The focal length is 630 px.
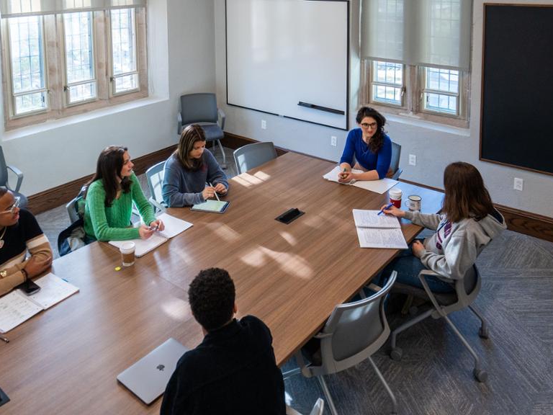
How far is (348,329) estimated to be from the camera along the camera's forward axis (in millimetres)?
3275

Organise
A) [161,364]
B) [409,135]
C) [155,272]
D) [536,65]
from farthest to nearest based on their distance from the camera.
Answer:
[409,135], [536,65], [155,272], [161,364]

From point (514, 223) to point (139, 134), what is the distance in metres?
4.13

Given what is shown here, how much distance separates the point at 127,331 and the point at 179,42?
5.16 meters

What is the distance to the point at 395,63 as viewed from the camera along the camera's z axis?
6.59 meters

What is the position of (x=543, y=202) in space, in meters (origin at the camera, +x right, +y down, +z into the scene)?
(2.41, -0.05, 5.87)

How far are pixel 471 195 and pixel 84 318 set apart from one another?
2.26 m

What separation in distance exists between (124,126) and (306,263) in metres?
4.04

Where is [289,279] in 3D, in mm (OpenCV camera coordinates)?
(73, 403, 3536)

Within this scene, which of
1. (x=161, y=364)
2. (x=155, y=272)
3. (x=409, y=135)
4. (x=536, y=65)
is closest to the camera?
(x=161, y=364)

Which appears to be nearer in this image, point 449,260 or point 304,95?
point 449,260

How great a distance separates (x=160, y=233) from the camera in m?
3.98

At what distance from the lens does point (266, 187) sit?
4.85 meters

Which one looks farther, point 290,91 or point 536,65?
point 290,91

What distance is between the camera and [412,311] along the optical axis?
4.58 metres

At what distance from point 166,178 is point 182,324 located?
1.64m

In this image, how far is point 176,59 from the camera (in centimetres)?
748

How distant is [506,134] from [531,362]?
240 centimetres

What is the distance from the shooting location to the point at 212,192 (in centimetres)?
451

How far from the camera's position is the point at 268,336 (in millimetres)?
2416

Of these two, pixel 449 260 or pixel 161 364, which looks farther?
pixel 449 260

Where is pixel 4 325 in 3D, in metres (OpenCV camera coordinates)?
(-1.31, 0.57, 2.99)

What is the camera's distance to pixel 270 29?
7368 mm
